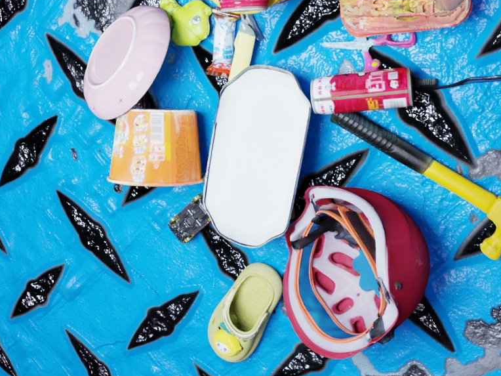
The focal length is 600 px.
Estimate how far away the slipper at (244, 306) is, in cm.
97.4
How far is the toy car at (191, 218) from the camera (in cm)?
99.2
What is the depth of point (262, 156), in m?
0.868
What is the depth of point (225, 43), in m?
0.899
